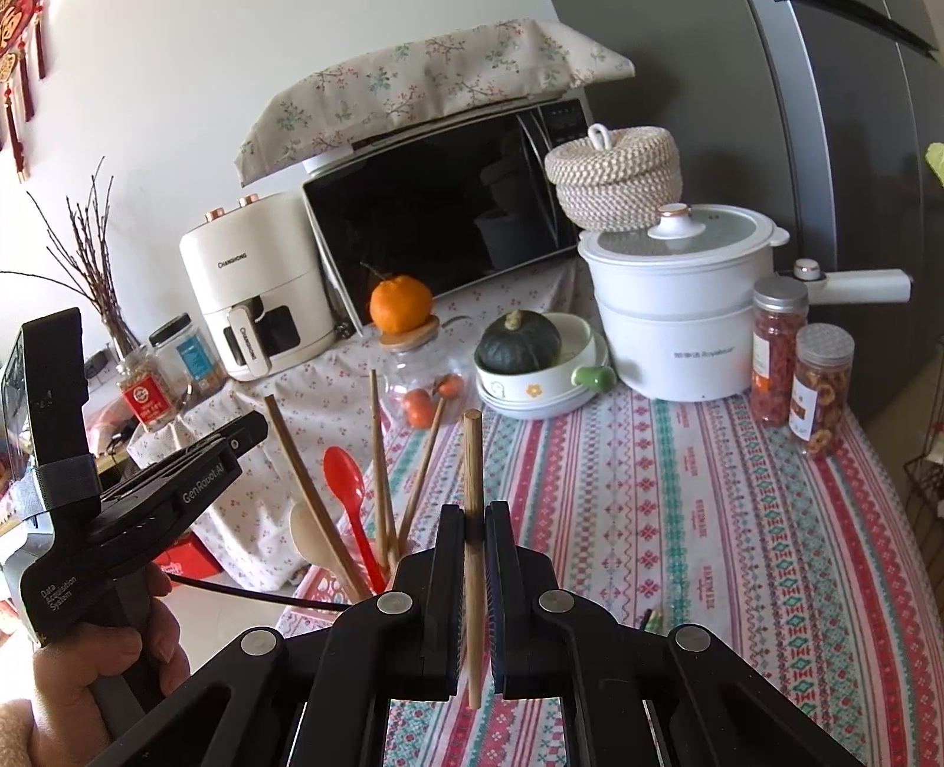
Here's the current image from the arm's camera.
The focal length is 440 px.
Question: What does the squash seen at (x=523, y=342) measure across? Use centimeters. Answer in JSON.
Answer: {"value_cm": 10.1}

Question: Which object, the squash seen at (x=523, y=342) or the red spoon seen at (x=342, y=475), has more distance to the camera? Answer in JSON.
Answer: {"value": "squash"}

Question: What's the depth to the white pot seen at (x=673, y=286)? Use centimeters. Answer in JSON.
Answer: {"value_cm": 38.3}

